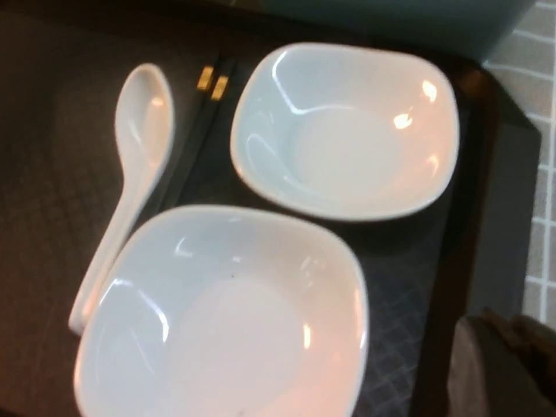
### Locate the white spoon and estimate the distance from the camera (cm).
136,151, 34.0 centimetres

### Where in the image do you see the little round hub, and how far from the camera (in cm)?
I'd need a view that shows the little round hub, and this one doesn't.

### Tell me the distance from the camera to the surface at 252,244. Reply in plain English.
Estimated at 28.4 centimetres.

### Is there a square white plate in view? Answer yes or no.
yes

